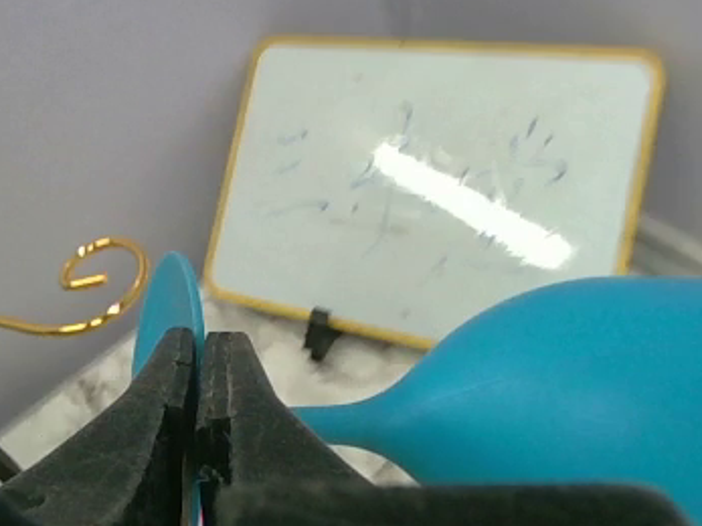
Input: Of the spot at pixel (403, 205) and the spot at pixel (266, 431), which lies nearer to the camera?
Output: The spot at pixel (266, 431)
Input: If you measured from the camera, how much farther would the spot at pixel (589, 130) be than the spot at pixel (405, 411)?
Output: 0.340 meters
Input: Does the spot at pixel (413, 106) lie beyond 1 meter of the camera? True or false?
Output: False
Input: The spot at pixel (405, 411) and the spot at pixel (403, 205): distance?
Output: 0.390 meters
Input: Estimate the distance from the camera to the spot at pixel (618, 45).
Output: 0.536 meters
